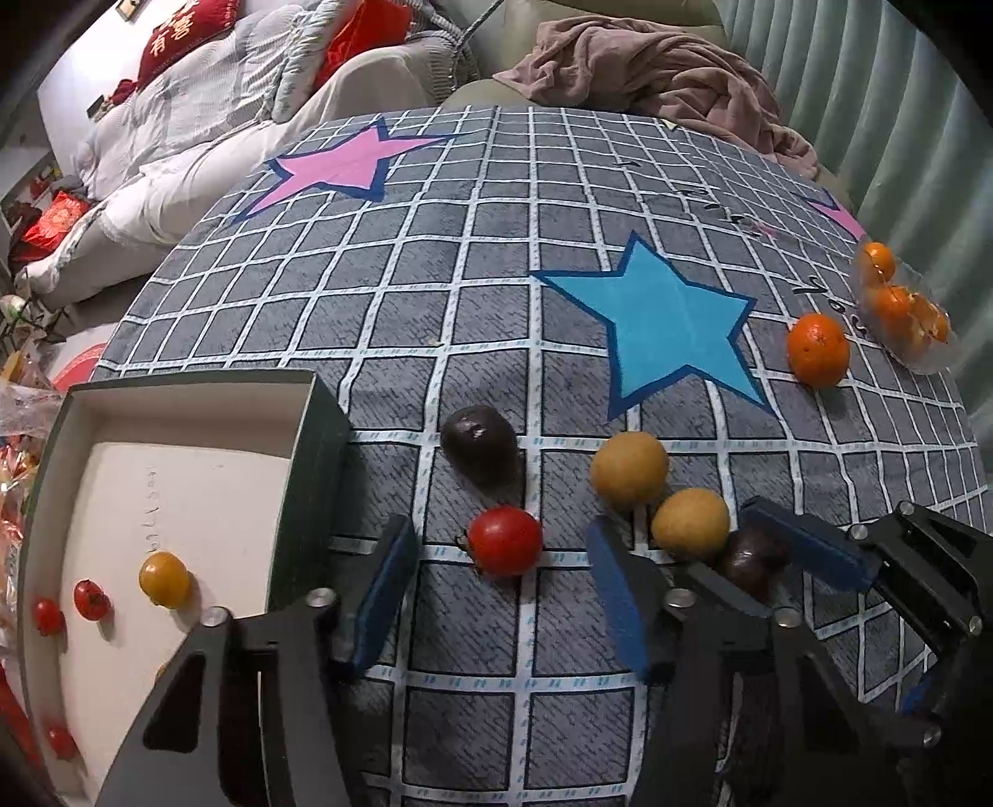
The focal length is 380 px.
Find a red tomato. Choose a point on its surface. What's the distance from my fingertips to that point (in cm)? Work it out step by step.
Where the fingertips would meet: pixel (500, 524), depth ~ 13.1 cm
Red tomato: pixel (504, 536), depth ~ 10.8 cm
Forward = object depth - fingertip depth = 10.8 - 13.1 = -2.3 cm
Right of the fingertips ~ 0.1 cm
Down from the fingertips ~ -0.2 cm
Distance = sqrt(forward**2 + right**2 + down**2) = sqrt((-2.3)**2 + 0.1**2 + (-0.2)**2) = 2.3 cm
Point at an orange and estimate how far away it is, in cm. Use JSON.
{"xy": [818, 351], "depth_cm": 13.7}
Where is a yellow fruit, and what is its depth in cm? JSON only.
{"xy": [691, 525], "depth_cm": 10.7}
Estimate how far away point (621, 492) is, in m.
0.117
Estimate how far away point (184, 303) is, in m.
0.192
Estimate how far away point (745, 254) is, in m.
0.207
